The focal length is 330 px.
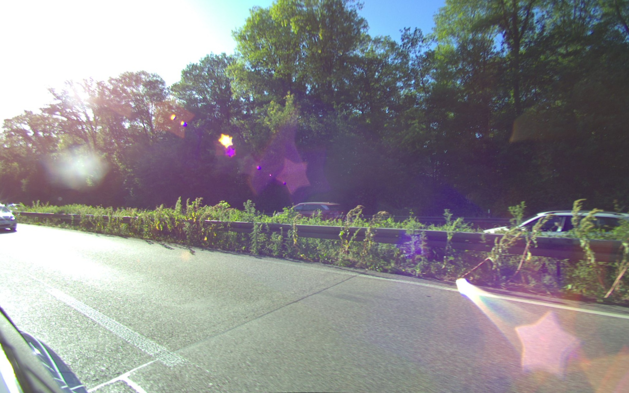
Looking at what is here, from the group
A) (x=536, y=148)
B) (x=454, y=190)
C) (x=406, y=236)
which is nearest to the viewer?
(x=406, y=236)

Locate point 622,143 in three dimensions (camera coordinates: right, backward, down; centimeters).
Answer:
(1853, -1936, -299)

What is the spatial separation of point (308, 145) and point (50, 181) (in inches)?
2535

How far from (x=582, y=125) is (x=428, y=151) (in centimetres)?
931

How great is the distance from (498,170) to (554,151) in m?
3.82

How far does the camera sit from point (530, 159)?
862 inches

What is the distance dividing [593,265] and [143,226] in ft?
46.1

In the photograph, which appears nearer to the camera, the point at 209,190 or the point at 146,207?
the point at 209,190

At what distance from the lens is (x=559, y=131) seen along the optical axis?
23.4m

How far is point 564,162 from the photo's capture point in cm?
2082

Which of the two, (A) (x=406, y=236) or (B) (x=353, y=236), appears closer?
(A) (x=406, y=236)

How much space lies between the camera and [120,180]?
54943 mm

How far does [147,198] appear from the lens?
47.9 metres

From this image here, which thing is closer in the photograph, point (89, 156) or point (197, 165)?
point (197, 165)

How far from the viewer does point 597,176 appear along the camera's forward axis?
20533 millimetres

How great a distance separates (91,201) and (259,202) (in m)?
41.4

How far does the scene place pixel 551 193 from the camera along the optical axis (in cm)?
2112

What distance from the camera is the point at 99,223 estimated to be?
623 inches

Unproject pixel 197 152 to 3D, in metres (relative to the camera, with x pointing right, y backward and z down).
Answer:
(-13.89, -40.36, -5.11)

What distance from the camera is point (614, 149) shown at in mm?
19398

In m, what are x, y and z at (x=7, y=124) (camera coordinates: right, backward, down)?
(-73.95, -79.94, -16.73)

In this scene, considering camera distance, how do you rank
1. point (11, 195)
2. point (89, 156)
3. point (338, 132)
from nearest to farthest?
point (338, 132) < point (89, 156) < point (11, 195)

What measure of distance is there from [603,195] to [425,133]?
1142 cm
